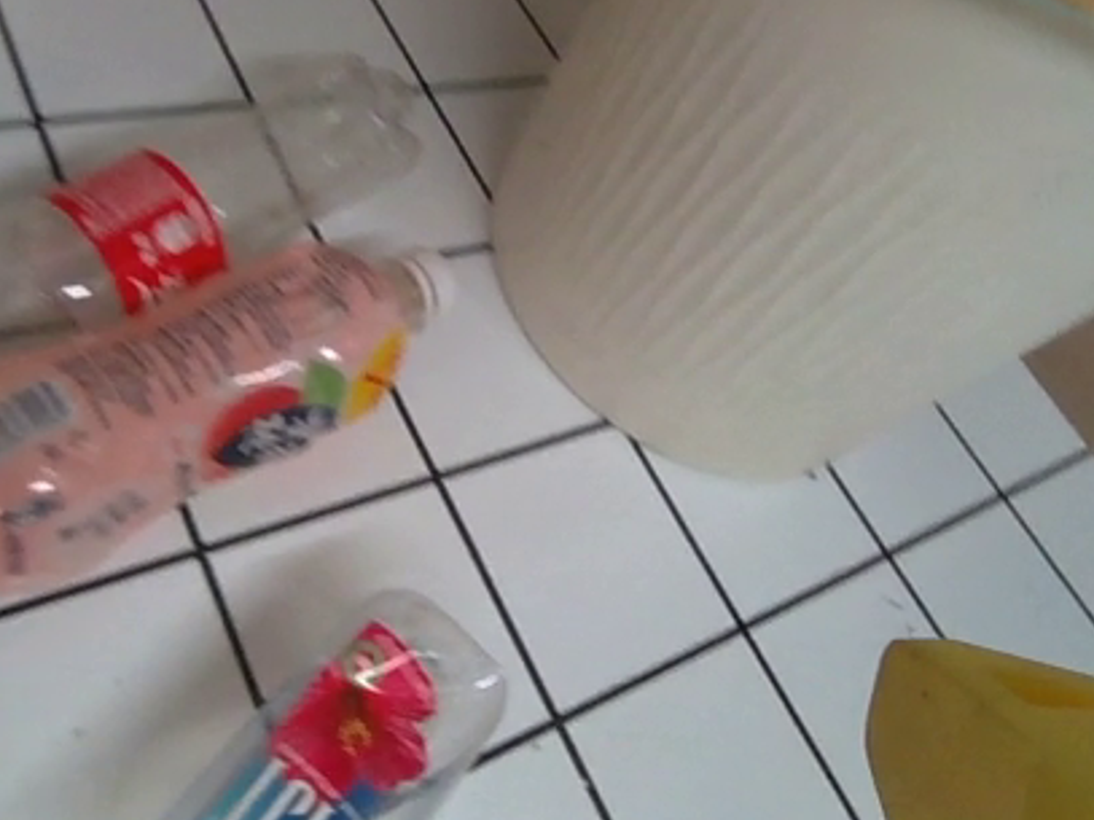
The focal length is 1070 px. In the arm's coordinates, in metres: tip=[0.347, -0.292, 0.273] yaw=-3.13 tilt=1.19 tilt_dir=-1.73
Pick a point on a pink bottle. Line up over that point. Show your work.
Pink bottle: pixel (135, 418)
Where the gripper would land: below the picture
Offset right in the picture ≈ -0.013 m
Offset up in the picture ≈ 0.144 m
Picture right, in the arm's axes = (cos(yaw), sin(yaw)) = (cos(-3.13), sin(-3.13)) = (-1.000, -0.012)
Picture up, in the arm's axes = (-sin(yaw), cos(yaw)) = (0.012, -1.000)
Move = offset right × picture right + offset up × picture up = -0.013 × (-1.000, -0.012) + 0.144 × (0.012, -1.000) = (0.015, -0.144) m
New position = tip + move = (0.347, -0.292) + (0.015, -0.144) = (0.362, -0.436) m
Length of the move = √(0.015² + (-0.144)²) = 0.145 m
Lined up already (within 0.02 m)? 0.145 ≥ 0.02, so no
